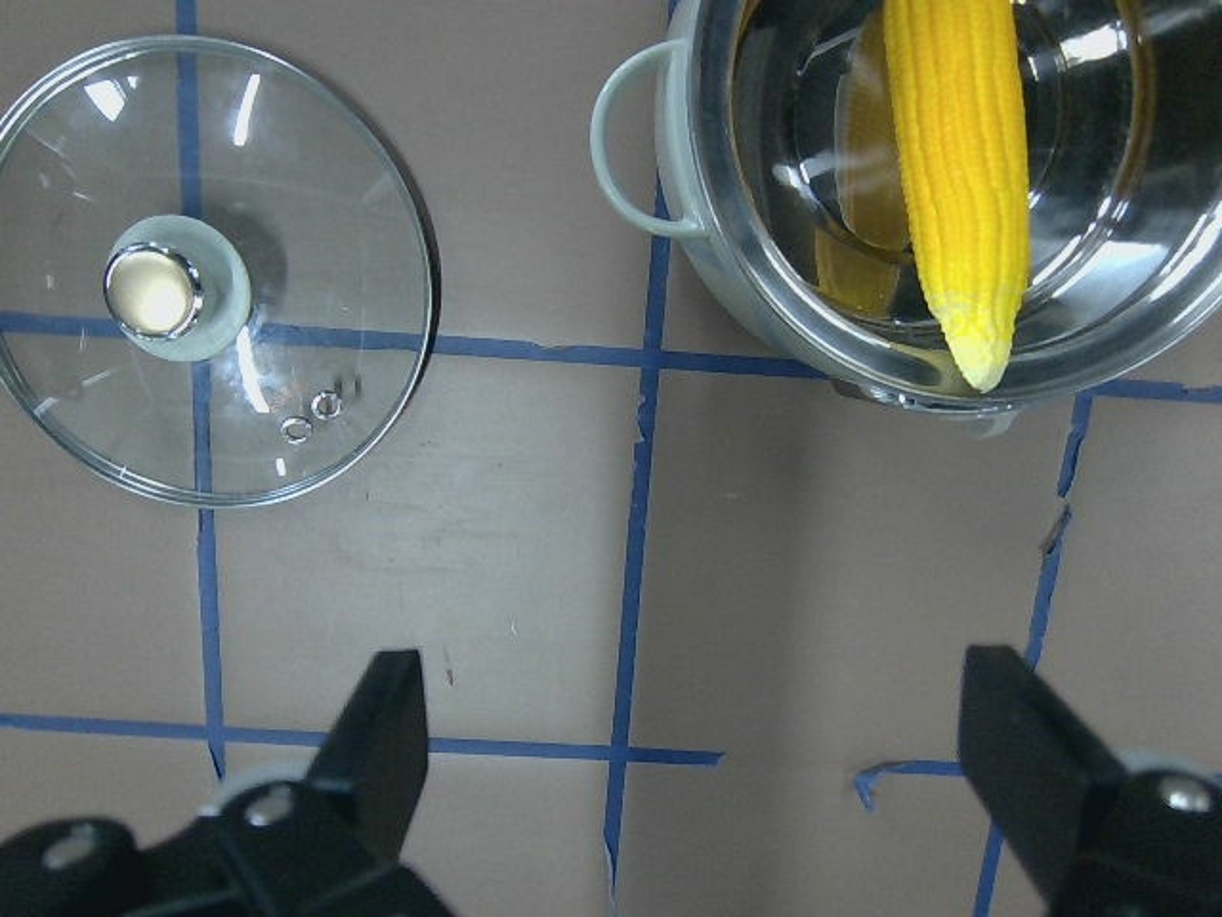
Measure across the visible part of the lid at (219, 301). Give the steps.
True size ≈ 23.6 cm
Edge pixels: (219, 41), (219, 507)
Size in pixels = 507 - 41 = 466 px
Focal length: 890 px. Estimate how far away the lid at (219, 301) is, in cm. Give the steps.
Distance from the camera = focal length * true size / size in pixels = 890 * 23.6 / 466 = 45.1 cm
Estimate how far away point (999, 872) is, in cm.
55.4
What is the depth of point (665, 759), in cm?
53.0
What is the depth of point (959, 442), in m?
0.489
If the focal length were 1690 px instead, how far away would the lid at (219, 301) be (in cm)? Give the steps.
Distance from the camera = focal length * true size / size in pixels = 1690 * 23.6 / 466 = 85.6 cm
